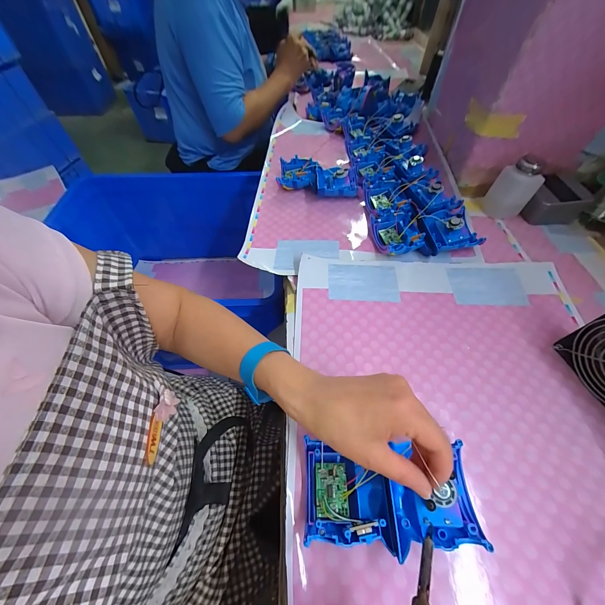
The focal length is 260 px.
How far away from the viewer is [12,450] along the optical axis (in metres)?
0.14

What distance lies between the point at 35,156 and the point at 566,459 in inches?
81.54

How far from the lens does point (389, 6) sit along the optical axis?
146.0cm

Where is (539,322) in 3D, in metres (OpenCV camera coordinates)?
(0.342, 0.029, 0.380)

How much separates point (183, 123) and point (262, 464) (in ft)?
2.96

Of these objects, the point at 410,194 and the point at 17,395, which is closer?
the point at 17,395

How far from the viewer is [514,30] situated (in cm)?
50.5

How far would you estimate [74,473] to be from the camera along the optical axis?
0.517 ft

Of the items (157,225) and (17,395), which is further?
(157,225)

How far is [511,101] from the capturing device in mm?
419

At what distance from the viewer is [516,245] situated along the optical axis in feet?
1.55

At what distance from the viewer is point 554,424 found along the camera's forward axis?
0.30 m

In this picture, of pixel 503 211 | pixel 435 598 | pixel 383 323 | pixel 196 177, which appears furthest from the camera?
pixel 196 177

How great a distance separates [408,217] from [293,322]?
0.28 m

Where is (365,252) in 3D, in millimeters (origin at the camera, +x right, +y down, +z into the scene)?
(111, -88, 461)

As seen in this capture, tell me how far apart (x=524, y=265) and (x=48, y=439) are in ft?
1.95

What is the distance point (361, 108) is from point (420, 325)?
25.46 inches

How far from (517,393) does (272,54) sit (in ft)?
4.10

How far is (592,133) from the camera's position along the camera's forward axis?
18.07 inches

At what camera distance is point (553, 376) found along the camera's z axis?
1.095 feet

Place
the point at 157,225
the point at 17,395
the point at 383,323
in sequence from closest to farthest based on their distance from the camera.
the point at 17,395 < the point at 383,323 < the point at 157,225

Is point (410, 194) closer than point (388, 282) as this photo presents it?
No

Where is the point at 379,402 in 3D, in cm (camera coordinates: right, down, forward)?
(5.7, 7.4, 19.5)
